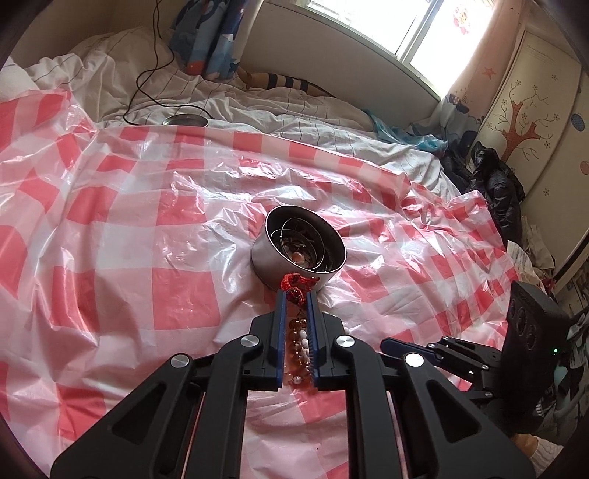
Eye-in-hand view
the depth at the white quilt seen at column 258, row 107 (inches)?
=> That's 23.5 inches.
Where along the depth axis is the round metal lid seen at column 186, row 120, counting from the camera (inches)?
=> 15.8 inches, roughly.
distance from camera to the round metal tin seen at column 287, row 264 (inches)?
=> The round metal tin seen at column 287, row 264 sits about 8.4 inches away.
